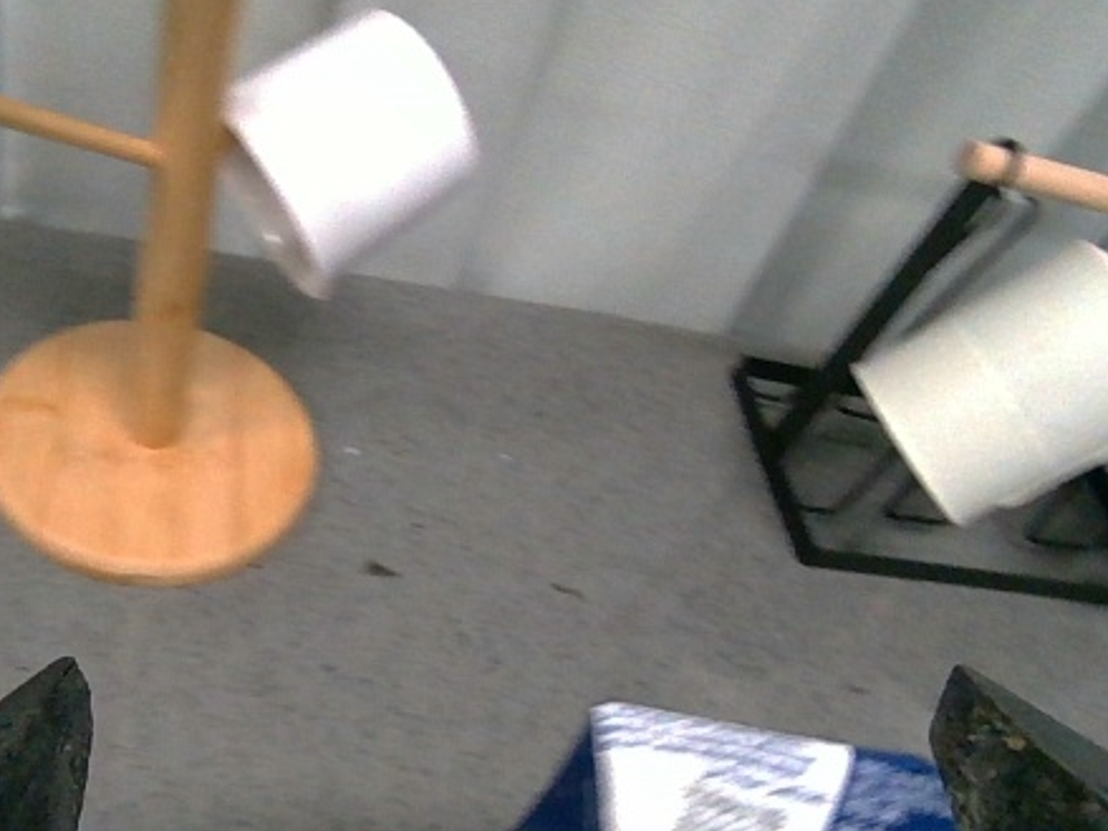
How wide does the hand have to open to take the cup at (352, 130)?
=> 7.7 cm, roughly.
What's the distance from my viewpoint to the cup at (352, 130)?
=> Maybe 30.4 cm.
